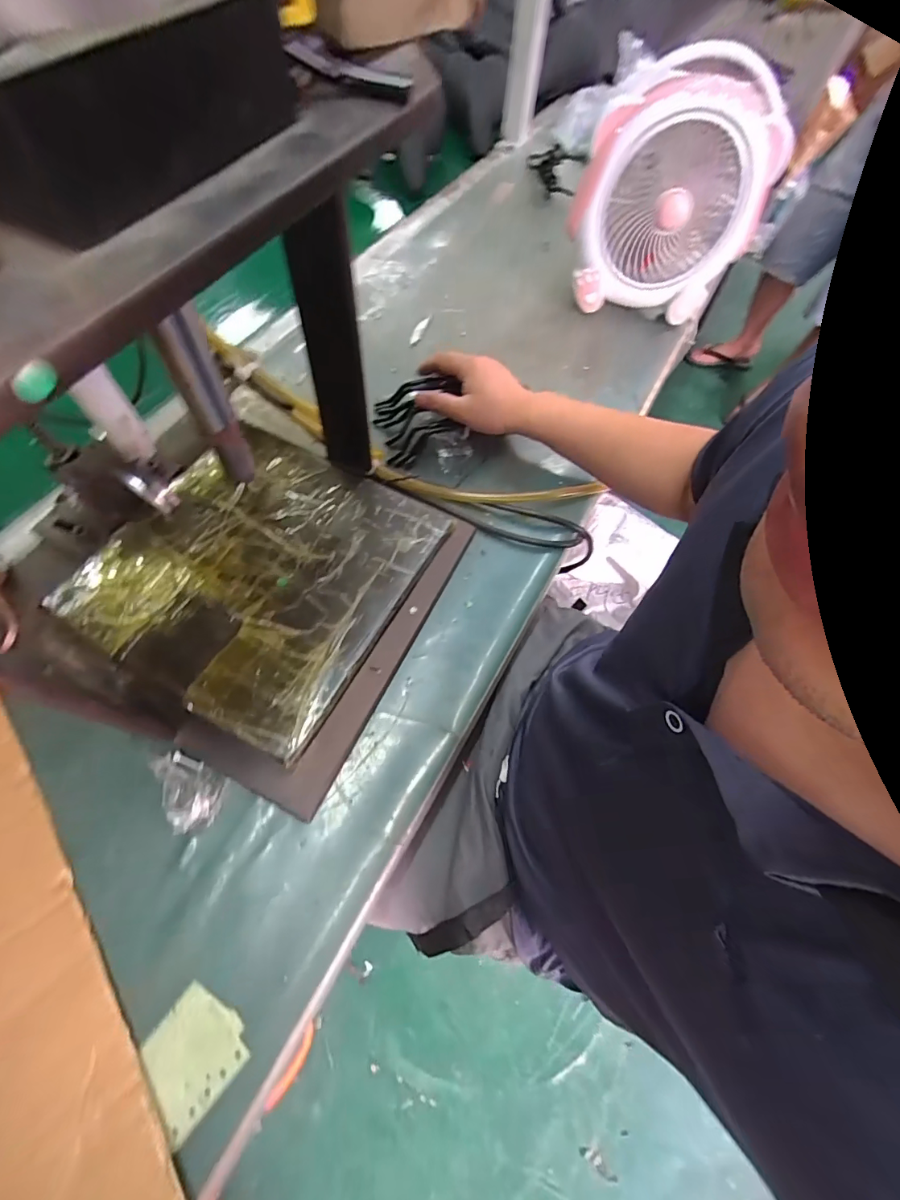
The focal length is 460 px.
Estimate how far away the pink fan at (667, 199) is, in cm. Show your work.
Edge pixels: (723, 39), (593, 313)
Physical size ≈ 41.9 cm
Size in pixels = √((723 - 593)² + (313 - 39)²) = 303 px
Depth = focal length × physical size / size in pixels = 460 × 41.9 / 303 = 63.6 cm
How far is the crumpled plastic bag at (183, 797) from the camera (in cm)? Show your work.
Edge pixels: (177, 750), (177, 834)
Physical size ≈ 7.2 cm
Size in pixels = 834 - 750 = 84 px
Depth = focal length × physical size / size in pixels = 460 × 7.2 / 84 = 39.4 cm
